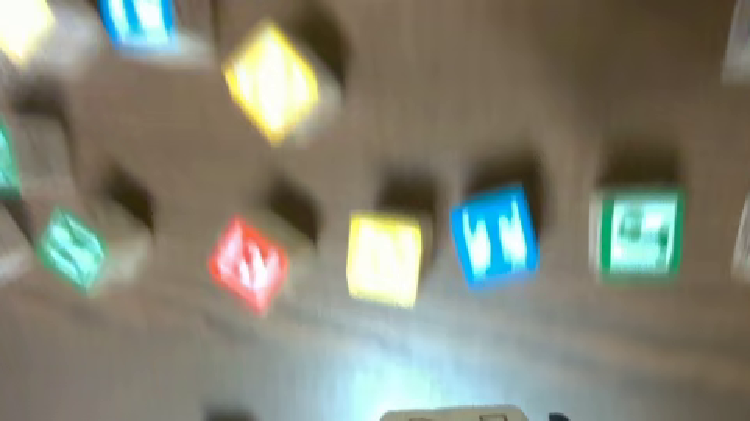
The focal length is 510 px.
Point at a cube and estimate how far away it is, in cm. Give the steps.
Pixel: (638, 215)
Opposite edges: (591, 233), (682, 233)
Size in pixels = 682 - 591 = 91 px
True size ~ 3.3 cm
Distance = focal length * true size / size in pixels = 510 * 3.3 / 91 = 18.5 cm
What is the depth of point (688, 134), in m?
0.211
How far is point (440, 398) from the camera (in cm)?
25.4
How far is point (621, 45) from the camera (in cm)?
20.6
